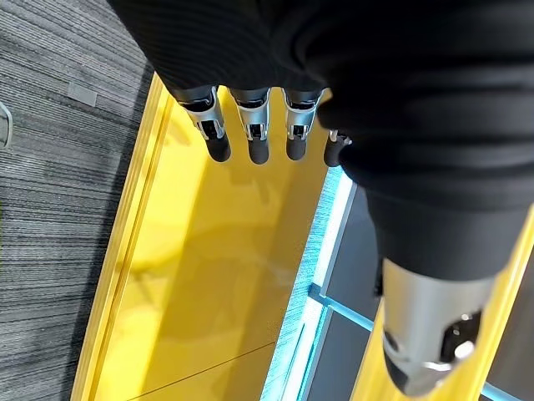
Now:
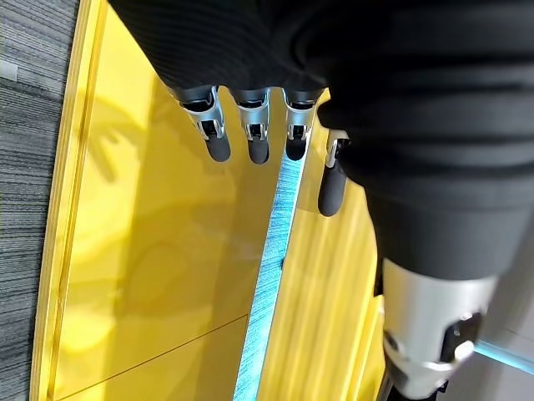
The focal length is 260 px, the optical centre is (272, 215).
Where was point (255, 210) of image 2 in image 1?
[292, 236]
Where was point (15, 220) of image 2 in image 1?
[76, 230]
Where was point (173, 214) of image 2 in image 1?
[219, 237]
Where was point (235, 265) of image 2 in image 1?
[269, 290]
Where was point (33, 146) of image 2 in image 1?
[102, 165]
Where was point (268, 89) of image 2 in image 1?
on the gripper
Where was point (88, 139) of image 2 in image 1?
[157, 166]
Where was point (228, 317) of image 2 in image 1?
[256, 343]
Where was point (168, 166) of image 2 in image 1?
[220, 192]
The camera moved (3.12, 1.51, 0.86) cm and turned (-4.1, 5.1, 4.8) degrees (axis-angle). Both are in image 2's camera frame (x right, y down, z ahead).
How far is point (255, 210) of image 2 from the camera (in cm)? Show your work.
Same point in image 1: (292, 236)
Lens distortion: small
Corrected for the turn = (292, 236) rotated by (4.1, -5.1, -4.8) degrees = (270, 217)
Shift in x = 270 - 255 = 15 px
Pixels from centre = 270 - 272 = -2 px
Depth = (focal length * move right - pixels from centre * move ahead) / shift = (260 * 3.12 - (-2) * 0.86) / 15 = (811.2 - (-1.72)) / 15 = 812.92 / 15 = 54.2 cm
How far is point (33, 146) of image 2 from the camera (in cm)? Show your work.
Same point in image 1: (102, 165)
Lens distortion: small
Corrected for the turn = (102, 165) rotated by (4.1, -5.1, -4.8) degrees = (59, 158)
Shift in x = 59 - 33 = 26 px
Pixels from centre = 59 - 272 = -213 px
Depth = (focal length * move right - pixels from centre * move ahead) / shift = (260 * 3.12 - (-213) * 0.86) / 26 = (811.2 - (-183.18)) / 26 = 994.38 / 26 = 38.2 cm
